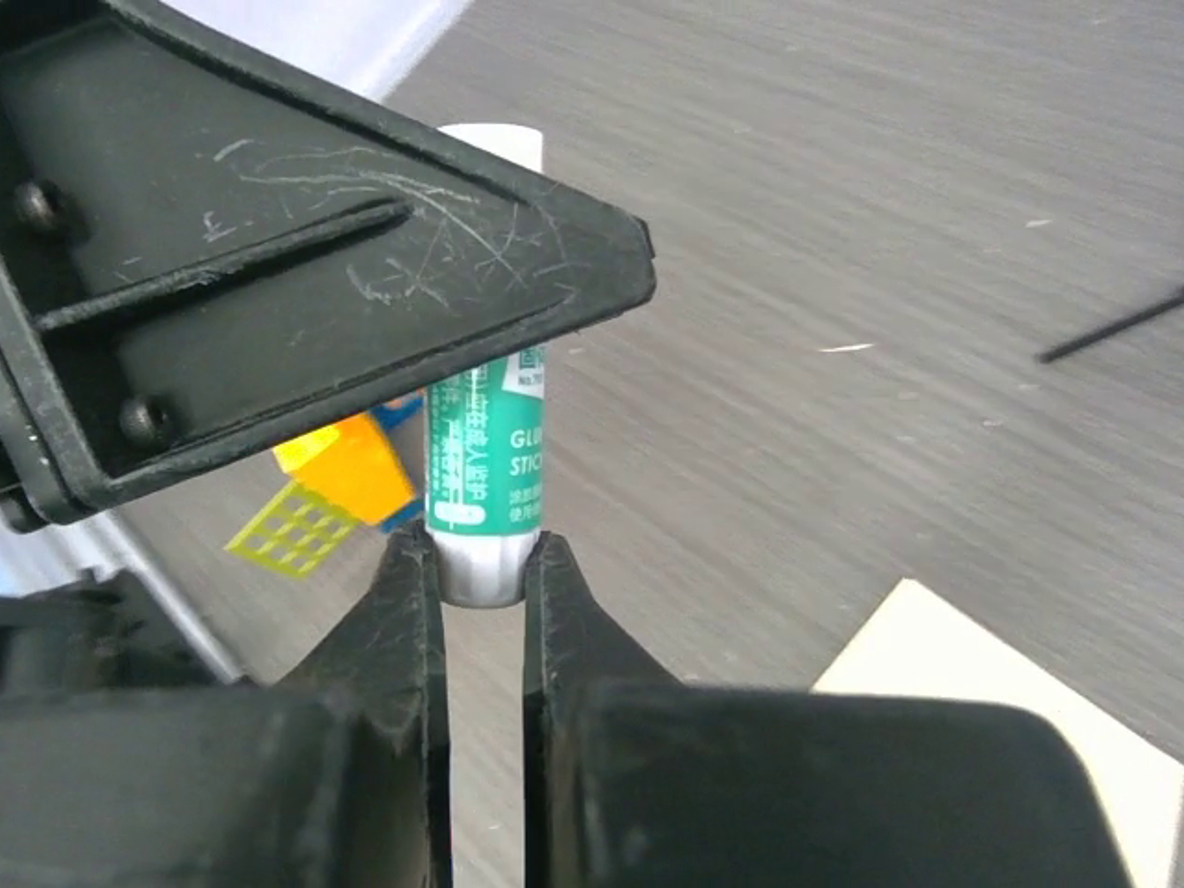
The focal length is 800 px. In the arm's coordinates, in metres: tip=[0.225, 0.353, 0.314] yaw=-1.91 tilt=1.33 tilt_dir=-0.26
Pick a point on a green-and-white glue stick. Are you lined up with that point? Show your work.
Green-and-white glue stick: at (483, 406)
Spot straight below the gripper: (494, 550)
Offset right in the picture ≈ 0.012 m
Offset up in the picture ≈ 0.009 m
Picture right, in the arm's axes = (cos(yaw), sin(yaw)) = (cos(-1.91), sin(-1.91)) = (-0.333, -0.943)
Picture up, in the arm's axes = (-sin(yaw), cos(yaw)) = (0.943, -0.333)
Move = offset right × picture right + offset up × picture up = 0.012 × (-0.333, -0.943) + 0.009 × (0.943, -0.333) = (0.004, -0.014) m
Target = tip + move = (0.225, 0.353) + (0.004, -0.014) = (0.229, 0.339) m
Distance to move = √(0.004² + (-0.014)²) = 0.015 m
Lined up (within 0.02 m)? 0.015 < 0.02, so yes
